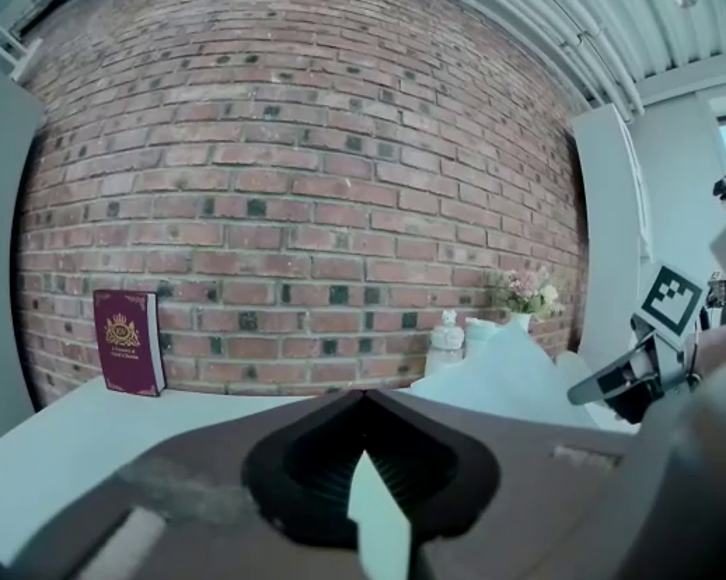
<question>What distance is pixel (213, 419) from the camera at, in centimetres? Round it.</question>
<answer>about 31 cm</answer>
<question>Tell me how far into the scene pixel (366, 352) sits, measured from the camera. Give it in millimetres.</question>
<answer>about 479 mm</answer>
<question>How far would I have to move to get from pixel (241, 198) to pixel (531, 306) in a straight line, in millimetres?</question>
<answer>about 699 mm</answer>
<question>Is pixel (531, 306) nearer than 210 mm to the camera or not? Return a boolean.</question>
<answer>false</answer>
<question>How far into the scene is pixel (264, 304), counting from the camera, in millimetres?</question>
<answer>about 406 mm</answer>
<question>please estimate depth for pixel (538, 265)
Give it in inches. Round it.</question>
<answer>about 25 in</answer>
